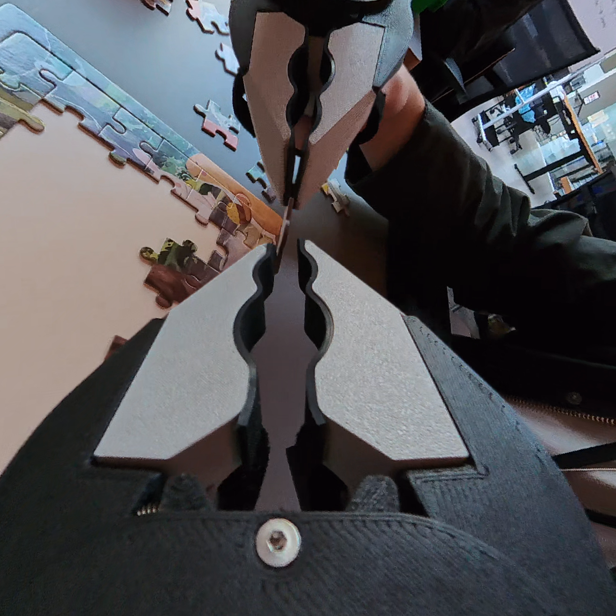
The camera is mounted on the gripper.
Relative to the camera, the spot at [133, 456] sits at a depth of 0.07 m.
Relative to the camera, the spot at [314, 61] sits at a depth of 0.20 m.
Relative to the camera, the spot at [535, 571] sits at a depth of 0.06 m.
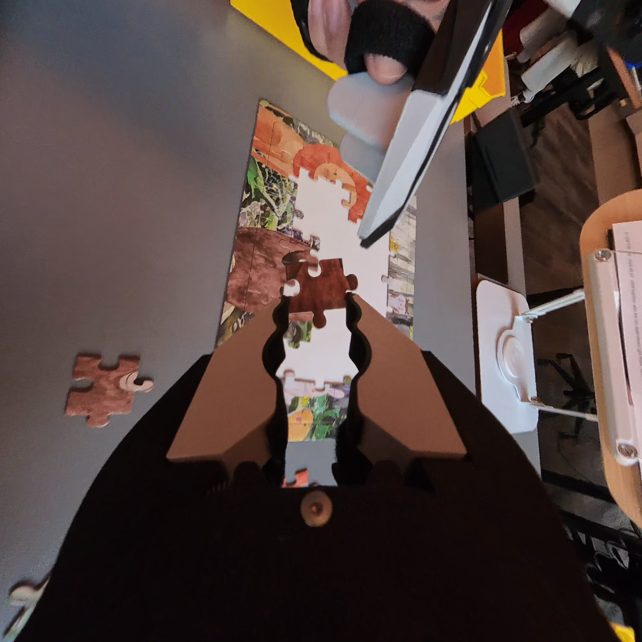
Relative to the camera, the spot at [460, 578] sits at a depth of 0.04 m.
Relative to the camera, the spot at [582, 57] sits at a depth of 1.71 m.
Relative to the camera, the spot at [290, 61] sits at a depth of 0.28 m.
